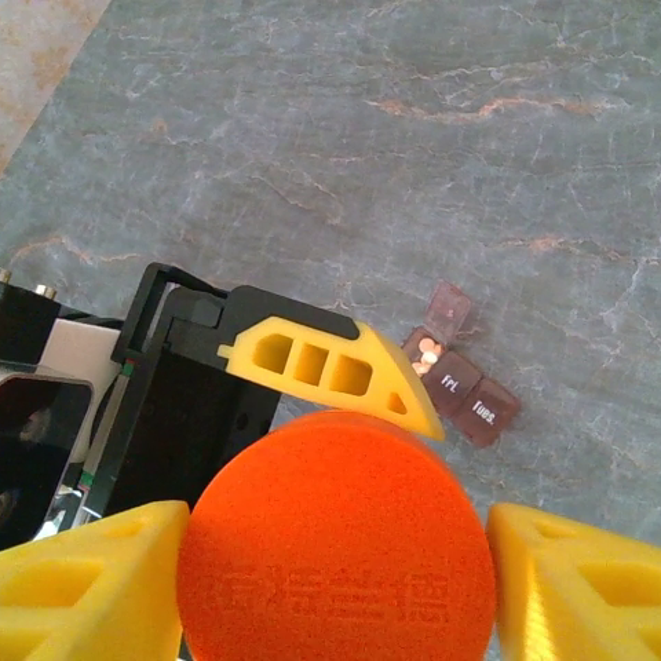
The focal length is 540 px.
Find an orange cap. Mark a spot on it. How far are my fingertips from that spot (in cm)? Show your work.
Where the fingertips would meet: pixel (342, 528), depth ≈ 9.3 cm
Orange cap: pixel (336, 543), depth ≈ 8.0 cm
Ahead = object depth - fingertip depth = 8.0 - 9.3 = -1.3 cm
Right of the fingertips ≈ -0.1 cm
Down from the fingertips ≈ -0.3 cm
Distance = √(ahead² + right² + down²) = √((-1.3)² + (-0.1)² + (-0.3)²) = 1.3 cm
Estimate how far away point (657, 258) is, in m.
0.34
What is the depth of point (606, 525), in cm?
32.1
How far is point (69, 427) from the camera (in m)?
0.13
